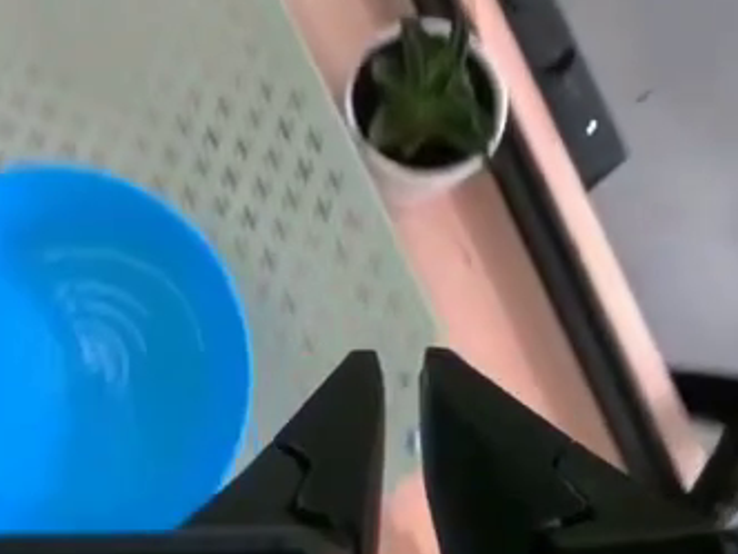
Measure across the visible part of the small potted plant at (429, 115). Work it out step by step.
Physical span ≈ 7.5 cm
Edge pixels: (382, 34), (465, 177)
Span in the image = √((465 − 382)² + (177 − 34)²) = 165 px
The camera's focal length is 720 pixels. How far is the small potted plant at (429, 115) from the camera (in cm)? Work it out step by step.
Depth = focal length × physical span / span in the image = 720 × 7.5 / 165 = 32.7 cm
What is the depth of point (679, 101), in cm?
129.1
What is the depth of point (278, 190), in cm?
25.5
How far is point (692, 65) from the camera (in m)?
1.299
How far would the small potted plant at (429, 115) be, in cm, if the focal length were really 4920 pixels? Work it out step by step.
Depth = focal length × physical span / span in the image = 4920 × 7.5 / 165 = 223.6 cm
